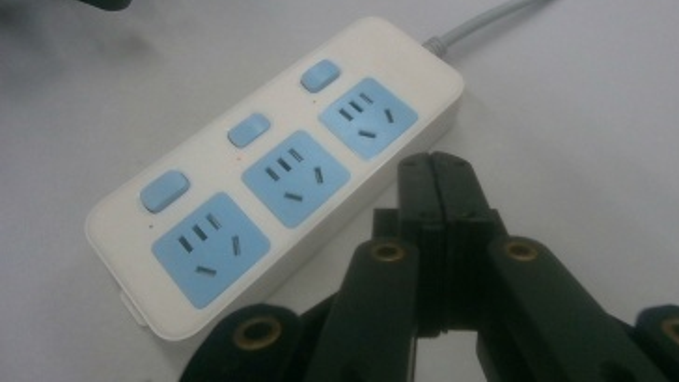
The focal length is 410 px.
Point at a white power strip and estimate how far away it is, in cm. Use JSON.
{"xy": [219, 220], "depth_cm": 16.0}
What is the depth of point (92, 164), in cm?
20.2
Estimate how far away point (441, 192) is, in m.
0.09
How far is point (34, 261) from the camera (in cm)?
18.0
